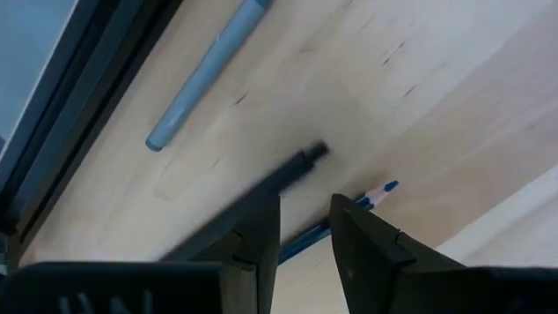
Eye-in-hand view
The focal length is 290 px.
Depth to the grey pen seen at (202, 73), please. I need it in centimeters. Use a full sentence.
From the viewpoint of this photo, the grey pen seen at (202, 73) is 11.3 cm away.
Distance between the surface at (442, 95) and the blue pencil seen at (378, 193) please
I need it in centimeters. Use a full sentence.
The Euclidean distance from the surface at (442, 95) to the blue pencil seen at (378, 193) measures 4.4 cm.
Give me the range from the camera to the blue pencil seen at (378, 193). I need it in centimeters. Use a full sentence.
The blue pencil seen at (378, 193) appears at a camera distance of 11.8 cm.
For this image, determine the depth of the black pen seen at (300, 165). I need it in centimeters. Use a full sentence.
The camera depth at the black pen seen at (300, 165) is 12.1 cm.
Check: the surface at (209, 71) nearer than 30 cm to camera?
yes
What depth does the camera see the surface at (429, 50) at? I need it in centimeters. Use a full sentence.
Judging by eye, the surface at (429, 50) is 10.0 cm from the camera.
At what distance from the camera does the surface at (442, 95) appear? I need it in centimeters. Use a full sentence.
The camera sees the surface at (442, 95) at a depth of 10.3 cm.
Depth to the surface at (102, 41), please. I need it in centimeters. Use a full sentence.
The distance between the camera and the surface at (102, 41) comes out to 10.3 cm.
